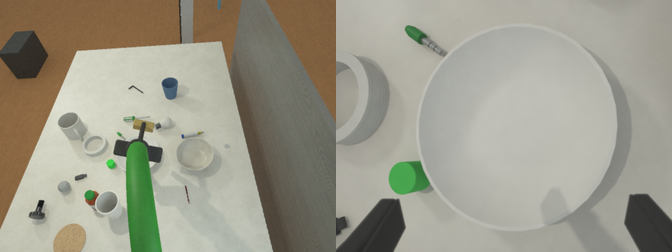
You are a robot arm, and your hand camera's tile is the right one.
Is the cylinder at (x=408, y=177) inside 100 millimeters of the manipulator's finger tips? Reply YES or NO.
NO

